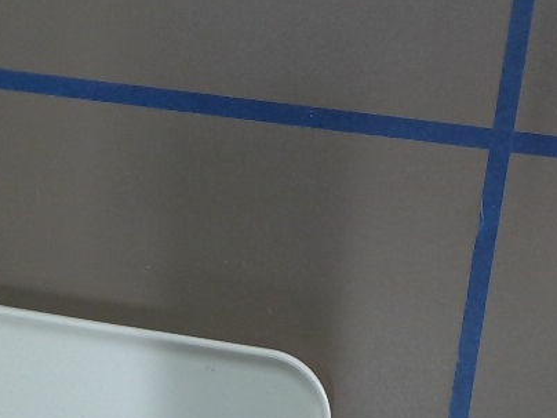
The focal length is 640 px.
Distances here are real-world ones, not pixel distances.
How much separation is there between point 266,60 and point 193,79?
38mm

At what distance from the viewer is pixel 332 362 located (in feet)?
1.039

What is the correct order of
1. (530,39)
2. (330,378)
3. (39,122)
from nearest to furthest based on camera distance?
(530,39) → (330,378) → (39,122)

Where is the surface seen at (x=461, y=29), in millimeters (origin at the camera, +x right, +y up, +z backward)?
(87, 85, -301)

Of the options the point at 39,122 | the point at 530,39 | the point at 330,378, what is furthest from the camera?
the point at 39,122

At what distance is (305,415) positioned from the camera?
0.316 m

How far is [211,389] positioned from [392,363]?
0.093m

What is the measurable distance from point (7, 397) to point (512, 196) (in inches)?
10.99

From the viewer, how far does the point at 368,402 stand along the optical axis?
0.314 m

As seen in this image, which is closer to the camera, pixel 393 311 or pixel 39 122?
pixel 393 311

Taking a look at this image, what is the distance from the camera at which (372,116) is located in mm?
309

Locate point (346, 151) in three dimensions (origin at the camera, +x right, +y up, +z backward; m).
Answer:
(0.034, 0.028, -0.312)

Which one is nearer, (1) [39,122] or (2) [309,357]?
(2) [309,357]

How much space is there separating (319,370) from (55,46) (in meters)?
0.210

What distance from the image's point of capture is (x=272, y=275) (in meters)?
0.321

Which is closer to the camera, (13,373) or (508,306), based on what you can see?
(508,306)

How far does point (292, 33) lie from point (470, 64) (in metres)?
0.087

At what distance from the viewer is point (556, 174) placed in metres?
0.295

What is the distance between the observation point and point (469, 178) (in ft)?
0.991

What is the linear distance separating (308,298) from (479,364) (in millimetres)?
91

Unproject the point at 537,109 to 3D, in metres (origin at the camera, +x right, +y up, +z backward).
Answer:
(0.123, 0.047, -0.295)

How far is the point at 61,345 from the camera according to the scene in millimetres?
338

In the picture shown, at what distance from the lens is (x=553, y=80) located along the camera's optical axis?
29.3cm
